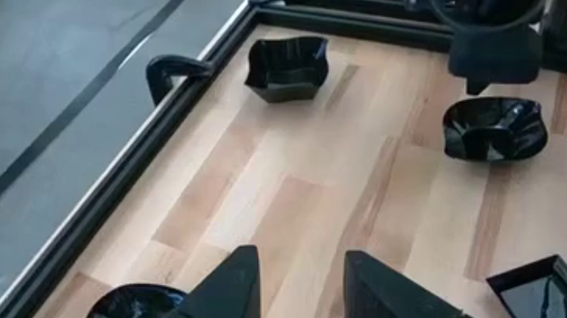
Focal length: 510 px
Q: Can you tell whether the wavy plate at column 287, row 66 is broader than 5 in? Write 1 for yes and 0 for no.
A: 0
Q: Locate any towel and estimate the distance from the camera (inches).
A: I can't spot any towel.
